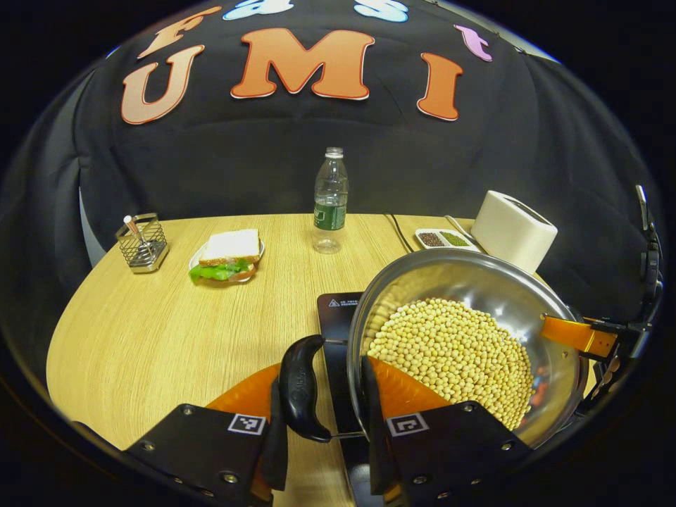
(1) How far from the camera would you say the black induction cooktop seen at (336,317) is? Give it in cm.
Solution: 25.6 cm
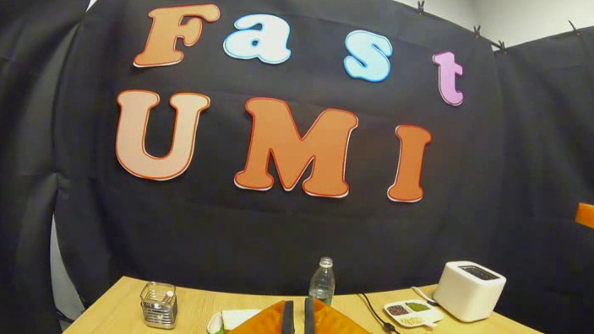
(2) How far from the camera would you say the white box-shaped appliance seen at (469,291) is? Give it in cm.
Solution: 51.2 cm
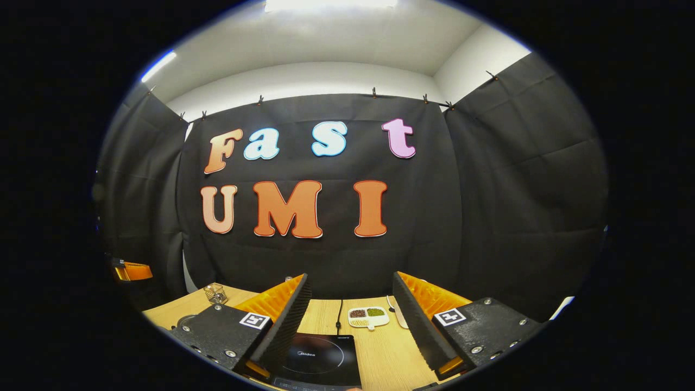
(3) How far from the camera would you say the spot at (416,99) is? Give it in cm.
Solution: 98.6 cm
